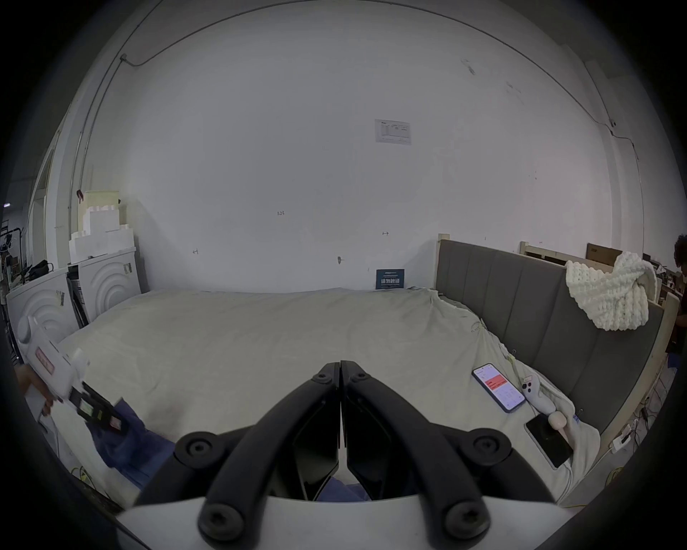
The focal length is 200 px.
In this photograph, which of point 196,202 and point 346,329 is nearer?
point 346,329

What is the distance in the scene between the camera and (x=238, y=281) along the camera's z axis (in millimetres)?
1191

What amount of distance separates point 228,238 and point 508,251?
1978 millimetres

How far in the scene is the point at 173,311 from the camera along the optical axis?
0.779 meters

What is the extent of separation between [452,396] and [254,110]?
1661mm

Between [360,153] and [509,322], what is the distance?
3.627 feet

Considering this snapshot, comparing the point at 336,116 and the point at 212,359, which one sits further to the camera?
the point at 336,116

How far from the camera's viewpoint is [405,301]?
37.65 inches

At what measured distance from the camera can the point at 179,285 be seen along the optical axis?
1182 millimetres

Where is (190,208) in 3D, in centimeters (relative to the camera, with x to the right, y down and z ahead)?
(-103.1, -45.1, 106.5)

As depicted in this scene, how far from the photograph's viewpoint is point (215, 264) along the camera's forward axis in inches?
45.72

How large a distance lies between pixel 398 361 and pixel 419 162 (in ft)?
3.654

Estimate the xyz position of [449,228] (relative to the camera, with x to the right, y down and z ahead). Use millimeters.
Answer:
(672, -301, 1160)

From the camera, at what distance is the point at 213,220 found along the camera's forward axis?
109.5cm

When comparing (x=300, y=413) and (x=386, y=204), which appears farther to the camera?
(x=386, y=204)

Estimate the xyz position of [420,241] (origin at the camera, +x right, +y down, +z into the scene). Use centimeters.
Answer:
(46.6, -20.9, 117.7)

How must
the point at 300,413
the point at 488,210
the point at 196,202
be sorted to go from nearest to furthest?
the point at 300,413, the point at 196,202, the point at 488,210

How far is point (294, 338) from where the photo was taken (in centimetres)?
65.7

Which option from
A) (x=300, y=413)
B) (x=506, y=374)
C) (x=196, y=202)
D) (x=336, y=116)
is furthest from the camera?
(x=196, y=202)

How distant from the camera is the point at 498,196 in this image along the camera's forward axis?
110.7 cm

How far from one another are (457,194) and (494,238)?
0.440 metres

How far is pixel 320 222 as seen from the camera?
3.715 feet

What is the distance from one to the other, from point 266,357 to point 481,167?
1.611 metres
